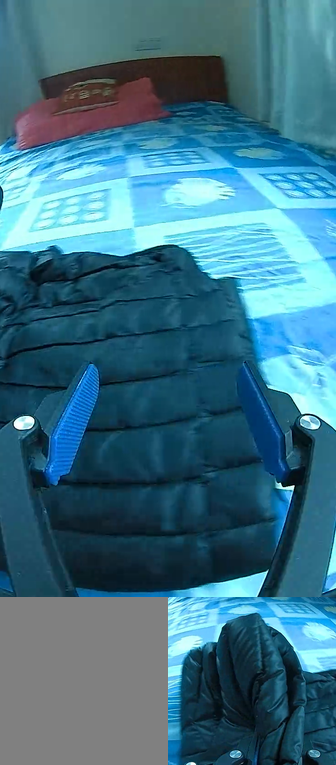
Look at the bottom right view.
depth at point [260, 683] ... 12.3 centimeters
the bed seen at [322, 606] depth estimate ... 66.6 centimeters
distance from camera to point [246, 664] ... 13.4 centimeters
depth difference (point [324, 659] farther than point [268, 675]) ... 26.0 centimeters
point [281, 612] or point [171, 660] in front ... point [171, 660]
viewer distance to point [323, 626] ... 51.1 centimeters
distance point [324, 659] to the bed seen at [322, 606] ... 48.1 centimeters
